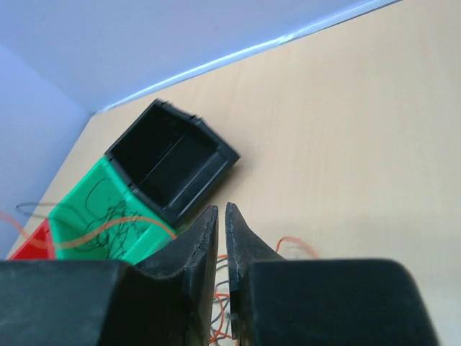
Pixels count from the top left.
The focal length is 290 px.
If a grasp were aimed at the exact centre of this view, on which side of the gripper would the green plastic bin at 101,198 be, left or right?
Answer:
left
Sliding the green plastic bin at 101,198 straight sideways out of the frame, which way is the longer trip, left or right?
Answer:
right
